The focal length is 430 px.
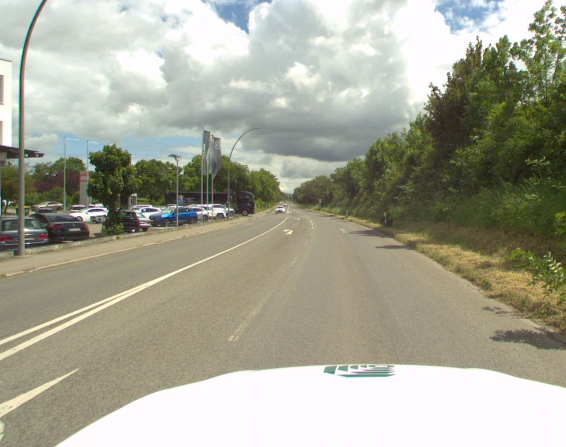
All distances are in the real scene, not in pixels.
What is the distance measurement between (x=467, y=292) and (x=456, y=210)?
9688mm

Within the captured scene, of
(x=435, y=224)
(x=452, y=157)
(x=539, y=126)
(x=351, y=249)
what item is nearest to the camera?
(x=539, y=126)

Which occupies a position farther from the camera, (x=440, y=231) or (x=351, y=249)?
(x=440, y=231)

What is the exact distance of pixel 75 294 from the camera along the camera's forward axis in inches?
348

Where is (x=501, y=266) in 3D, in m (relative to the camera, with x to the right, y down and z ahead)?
(4.43, 0.86, 8.15)

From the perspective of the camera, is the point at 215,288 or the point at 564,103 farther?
the point at 564,103

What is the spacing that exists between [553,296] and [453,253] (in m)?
4.95

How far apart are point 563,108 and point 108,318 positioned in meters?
12.3

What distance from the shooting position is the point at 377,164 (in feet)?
165

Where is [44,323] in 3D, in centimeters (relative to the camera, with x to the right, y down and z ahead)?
(-308, 129, 647)

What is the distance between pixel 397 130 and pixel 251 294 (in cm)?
3707

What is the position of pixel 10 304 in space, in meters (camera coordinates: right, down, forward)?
(-4.35, 1.29, 8.06)

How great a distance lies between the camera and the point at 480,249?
10.8 m

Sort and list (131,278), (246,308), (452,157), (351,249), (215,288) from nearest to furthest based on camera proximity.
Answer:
1. (246,308)
2. (215,288)
3. (131,278)
4. (351,249)
5. (452,157)

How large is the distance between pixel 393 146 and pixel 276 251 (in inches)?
1576

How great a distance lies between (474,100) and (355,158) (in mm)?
51967

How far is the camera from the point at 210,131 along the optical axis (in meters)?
44.8

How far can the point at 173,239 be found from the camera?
2263cm

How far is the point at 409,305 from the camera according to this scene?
20.3 feet

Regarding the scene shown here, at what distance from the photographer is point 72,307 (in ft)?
24.0

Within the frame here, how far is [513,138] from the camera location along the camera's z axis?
41.9 ft

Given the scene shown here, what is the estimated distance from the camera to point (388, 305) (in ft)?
20.7
